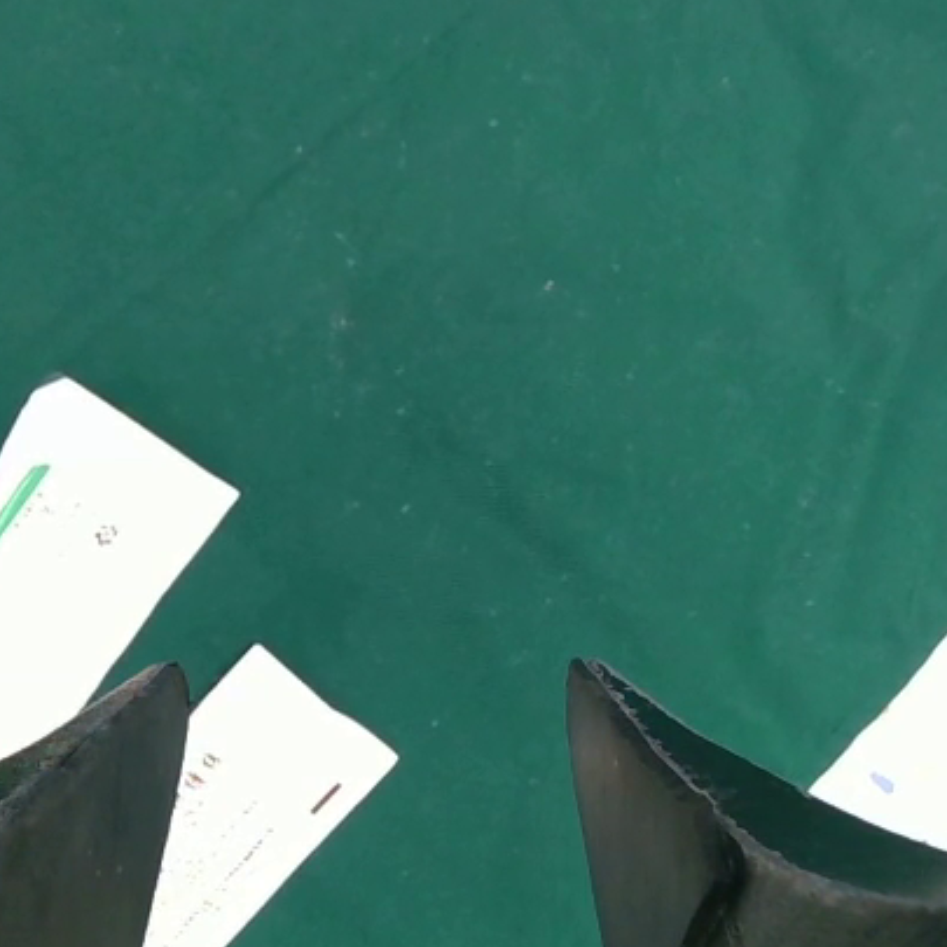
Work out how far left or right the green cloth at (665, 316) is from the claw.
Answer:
Right: 0.084 m.
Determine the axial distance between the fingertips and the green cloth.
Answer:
0.159 m.
